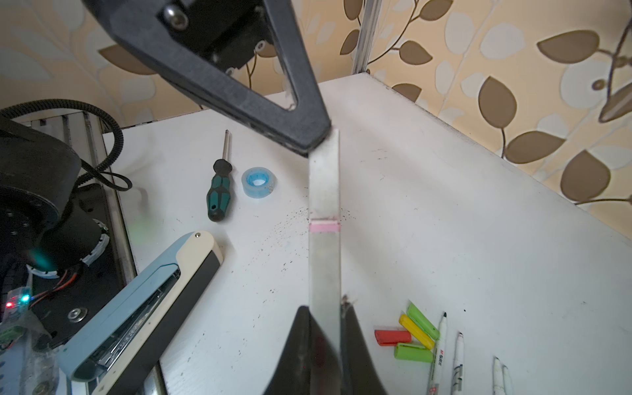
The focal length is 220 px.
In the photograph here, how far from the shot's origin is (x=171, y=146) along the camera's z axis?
0.409 m

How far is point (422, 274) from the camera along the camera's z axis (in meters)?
0.318

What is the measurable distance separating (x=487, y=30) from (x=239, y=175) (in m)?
0.607

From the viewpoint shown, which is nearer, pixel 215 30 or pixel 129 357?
pixel 215 30

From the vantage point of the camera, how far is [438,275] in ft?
1.048

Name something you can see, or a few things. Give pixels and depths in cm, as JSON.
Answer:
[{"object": "thick white pen", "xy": [324, 191], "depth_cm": 8.9}, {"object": "tape roll", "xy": [257, 182], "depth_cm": 38.3}]

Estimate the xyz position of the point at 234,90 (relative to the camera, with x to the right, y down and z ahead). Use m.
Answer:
(-0.033, -0.035, 0.083)

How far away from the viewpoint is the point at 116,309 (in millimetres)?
213

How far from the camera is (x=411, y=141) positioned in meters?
0.527

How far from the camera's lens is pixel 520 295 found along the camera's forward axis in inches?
12.49

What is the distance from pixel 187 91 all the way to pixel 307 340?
4.19 inches

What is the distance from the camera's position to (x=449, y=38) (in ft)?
1.817

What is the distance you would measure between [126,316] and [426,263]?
36.1cm

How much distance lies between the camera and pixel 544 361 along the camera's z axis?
0.268 metres

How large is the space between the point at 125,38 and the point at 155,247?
0.295m

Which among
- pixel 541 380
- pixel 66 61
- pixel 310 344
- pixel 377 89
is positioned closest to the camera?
pixel 310 344

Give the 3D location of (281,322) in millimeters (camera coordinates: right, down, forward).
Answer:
(-49, 143, 257)

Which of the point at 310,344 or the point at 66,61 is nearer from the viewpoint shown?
the point at 310,344
